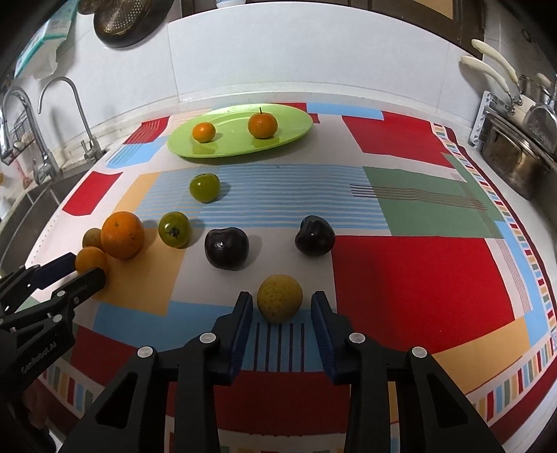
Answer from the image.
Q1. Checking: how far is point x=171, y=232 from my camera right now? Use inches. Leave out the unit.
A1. 5.7

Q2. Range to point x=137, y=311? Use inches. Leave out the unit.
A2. 4.9

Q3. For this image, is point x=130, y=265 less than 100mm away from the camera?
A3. No.

